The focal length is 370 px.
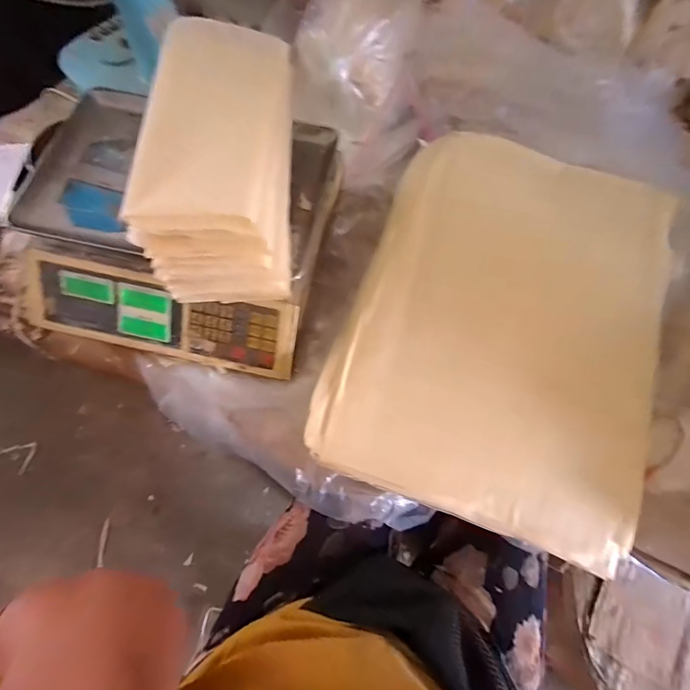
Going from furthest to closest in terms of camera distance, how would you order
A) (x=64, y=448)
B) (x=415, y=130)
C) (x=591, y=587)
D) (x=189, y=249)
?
(x=64, y=448)
(x=591, y=587)
(x=415, y=130)
(x=189, y=249)

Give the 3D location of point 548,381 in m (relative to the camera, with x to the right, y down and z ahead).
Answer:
(0.232, 0.042, 0.417)

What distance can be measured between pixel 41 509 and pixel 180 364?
0.732 meters

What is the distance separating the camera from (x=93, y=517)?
86.6cm

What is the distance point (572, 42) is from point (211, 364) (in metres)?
0.794

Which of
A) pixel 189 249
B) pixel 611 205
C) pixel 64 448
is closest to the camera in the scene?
pixel 189 249

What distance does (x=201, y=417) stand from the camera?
45.2cm

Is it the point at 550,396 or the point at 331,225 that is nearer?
the point at 550,396

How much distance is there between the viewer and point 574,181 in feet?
1.645

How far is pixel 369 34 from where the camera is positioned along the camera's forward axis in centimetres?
55.7

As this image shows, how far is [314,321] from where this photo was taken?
48.0cm

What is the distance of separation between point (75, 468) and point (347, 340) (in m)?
0.858

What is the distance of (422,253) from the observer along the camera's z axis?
0.467 meters

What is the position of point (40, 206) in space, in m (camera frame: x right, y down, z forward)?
(-0.341, -0.155, 0.422)

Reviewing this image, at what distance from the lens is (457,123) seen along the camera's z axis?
62.1 cm

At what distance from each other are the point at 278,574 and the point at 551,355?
410 mm

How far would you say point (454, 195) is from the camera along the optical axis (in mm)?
491

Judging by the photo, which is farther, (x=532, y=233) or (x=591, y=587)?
(x=591, y=587)

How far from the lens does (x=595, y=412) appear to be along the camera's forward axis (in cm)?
39.7

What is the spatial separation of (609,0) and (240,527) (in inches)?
46.80

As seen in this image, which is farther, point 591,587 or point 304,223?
point 591,587

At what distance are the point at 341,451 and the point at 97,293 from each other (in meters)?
0.346

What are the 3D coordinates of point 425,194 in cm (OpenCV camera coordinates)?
(10.7, -19.7, 48.7)
